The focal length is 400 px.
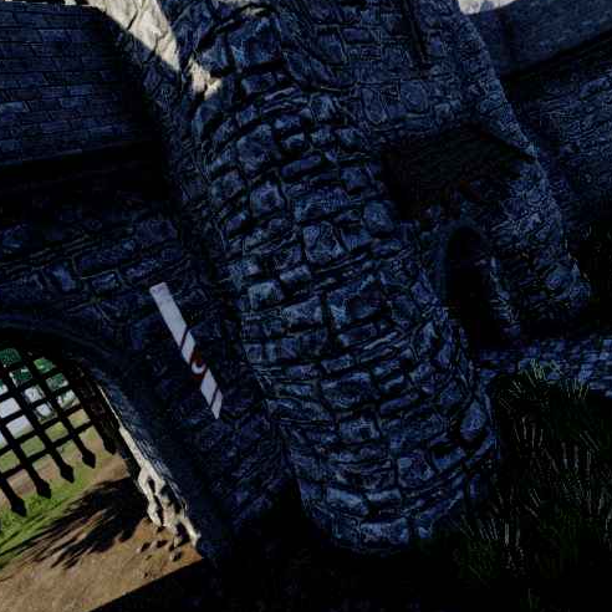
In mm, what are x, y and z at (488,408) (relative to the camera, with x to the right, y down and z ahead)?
(3769, 2115, 8075)

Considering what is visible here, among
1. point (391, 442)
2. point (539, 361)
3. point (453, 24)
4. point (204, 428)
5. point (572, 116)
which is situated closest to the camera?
point (391, 442)

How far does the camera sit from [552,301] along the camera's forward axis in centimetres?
1186

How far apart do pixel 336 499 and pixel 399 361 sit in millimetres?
3098

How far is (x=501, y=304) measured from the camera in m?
11.5

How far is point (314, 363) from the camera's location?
6663 mm

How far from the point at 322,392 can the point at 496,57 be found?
16.3m

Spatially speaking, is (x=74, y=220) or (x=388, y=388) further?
(x=74, y=220)

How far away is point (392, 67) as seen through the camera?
8.94 m

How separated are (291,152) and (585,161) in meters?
17.2

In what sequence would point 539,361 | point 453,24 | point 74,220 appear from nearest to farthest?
point 74,220 → point 539,361 → point 453,24

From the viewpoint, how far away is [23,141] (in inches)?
261

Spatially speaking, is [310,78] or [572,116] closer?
[310,78]

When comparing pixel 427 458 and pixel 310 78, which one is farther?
pixel 427 458

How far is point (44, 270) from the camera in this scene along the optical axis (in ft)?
23.2

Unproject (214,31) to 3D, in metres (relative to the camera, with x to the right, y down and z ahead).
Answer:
(-1.37, -4.16, 6.03)

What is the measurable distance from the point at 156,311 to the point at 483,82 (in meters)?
11.1

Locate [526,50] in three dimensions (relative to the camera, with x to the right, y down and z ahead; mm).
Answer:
(9179, -10576, 15969)

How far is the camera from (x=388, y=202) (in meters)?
7.23

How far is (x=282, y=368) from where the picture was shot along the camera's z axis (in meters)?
7.25

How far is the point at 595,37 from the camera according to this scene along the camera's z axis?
1528cm

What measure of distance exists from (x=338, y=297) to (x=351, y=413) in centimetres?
201

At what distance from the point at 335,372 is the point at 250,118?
4.23m
